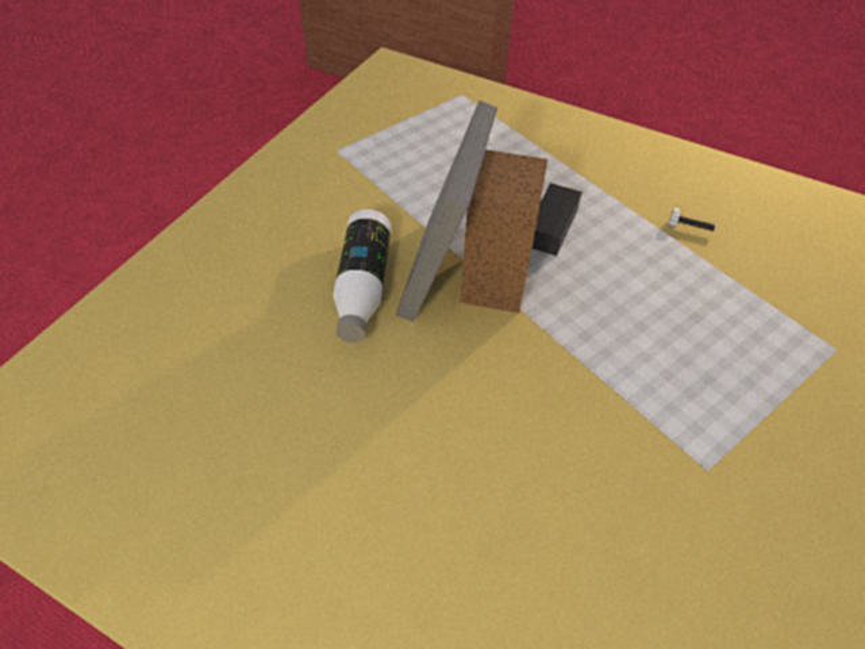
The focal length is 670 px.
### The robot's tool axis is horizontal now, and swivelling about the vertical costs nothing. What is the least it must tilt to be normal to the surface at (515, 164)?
90°

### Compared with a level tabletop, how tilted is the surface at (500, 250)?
90°

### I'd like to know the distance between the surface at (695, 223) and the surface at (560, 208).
6.7 inches

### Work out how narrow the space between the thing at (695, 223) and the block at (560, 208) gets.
4.4 inches

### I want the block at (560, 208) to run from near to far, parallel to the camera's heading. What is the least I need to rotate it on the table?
23°

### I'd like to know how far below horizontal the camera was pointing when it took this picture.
51°

